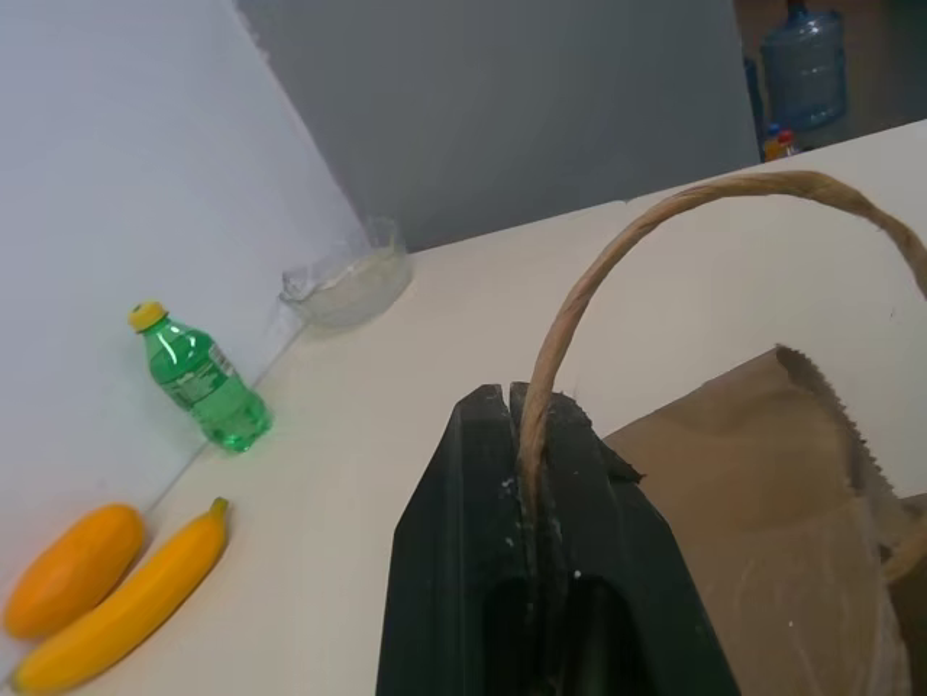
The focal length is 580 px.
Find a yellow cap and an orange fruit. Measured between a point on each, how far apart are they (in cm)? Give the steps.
Yellow cap: pixel (147, 315), depth ≈ 49.2 cm
Orange fruit: pixel (67, 573), depth ≈ 43.4 cm
Gap in the image plane ≈ 20.4 cm
Depth gap = 49.2 - 43.4 = 5.8 cm
Straight-line distance = √(gap in the image plane² + depth gap²) = √(20.4² + 5.8²) = 21.2 cm
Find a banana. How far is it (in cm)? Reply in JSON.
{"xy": [131, 608], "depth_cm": 39.6}
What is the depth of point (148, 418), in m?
0.552
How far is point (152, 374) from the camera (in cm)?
50.8
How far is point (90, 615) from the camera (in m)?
0.398
